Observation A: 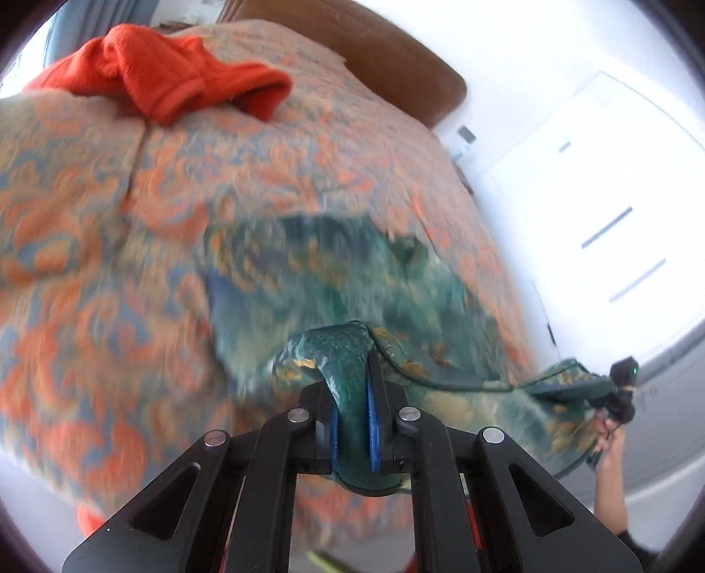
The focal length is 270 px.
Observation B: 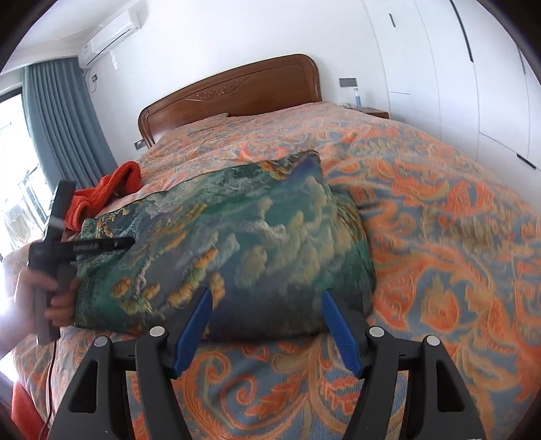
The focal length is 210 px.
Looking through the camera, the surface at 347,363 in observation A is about 10.5 centimeters away.
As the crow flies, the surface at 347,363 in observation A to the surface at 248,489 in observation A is 6.4 centimeters.
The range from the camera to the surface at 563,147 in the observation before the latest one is 150.0 centimeters.
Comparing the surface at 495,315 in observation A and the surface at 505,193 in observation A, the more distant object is the surface at 505,193 in observation A.
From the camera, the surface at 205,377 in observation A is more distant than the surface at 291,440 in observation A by 16.0 centimeters.
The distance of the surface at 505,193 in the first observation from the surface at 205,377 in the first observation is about 248.8 centimeters.
